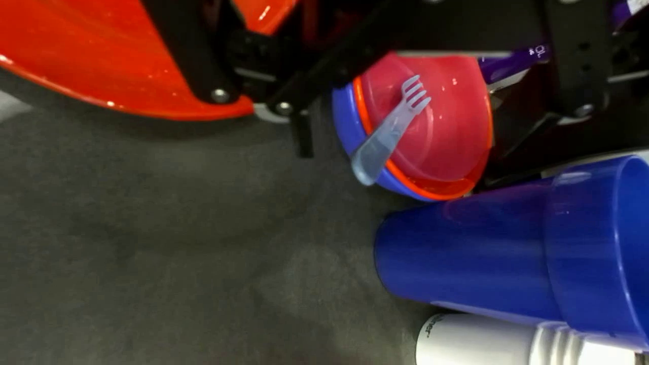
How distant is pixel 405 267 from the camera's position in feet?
0.795

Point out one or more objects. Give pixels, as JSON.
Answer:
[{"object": "dark countertop", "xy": [203, 253]}, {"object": "pale fork", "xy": [383, 142]}, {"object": "red plate", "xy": [101, 61]}, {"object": "stacked bowls", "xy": [451, 116]}, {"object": "blue tumbler", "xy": [472, 248]}]

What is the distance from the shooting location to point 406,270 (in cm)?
24.2

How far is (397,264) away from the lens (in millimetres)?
247
